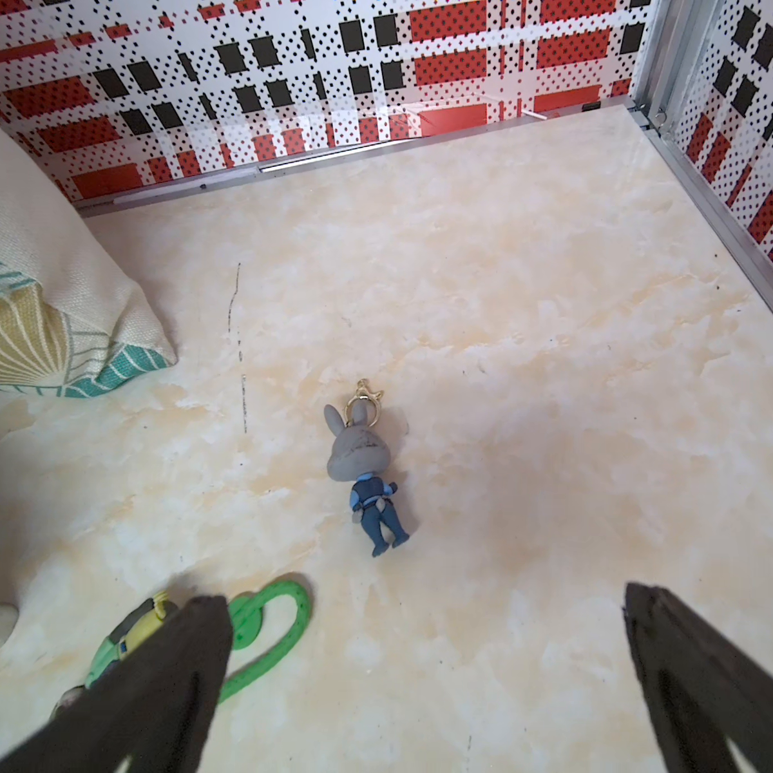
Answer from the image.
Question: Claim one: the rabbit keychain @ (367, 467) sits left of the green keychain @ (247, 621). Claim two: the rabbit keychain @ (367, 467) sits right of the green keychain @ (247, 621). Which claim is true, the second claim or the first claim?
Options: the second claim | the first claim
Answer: the second claim

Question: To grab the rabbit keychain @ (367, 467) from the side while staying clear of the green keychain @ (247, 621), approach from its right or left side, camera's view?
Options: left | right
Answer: right

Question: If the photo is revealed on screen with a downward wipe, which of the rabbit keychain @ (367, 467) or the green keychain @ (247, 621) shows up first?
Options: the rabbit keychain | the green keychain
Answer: the rabbit keychain

